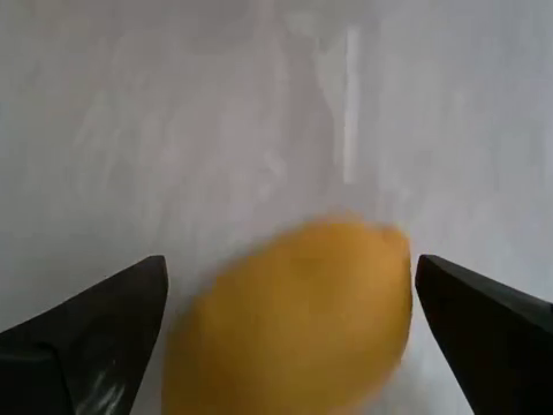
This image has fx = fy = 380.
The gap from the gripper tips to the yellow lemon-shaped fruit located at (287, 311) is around 0.4 inches.
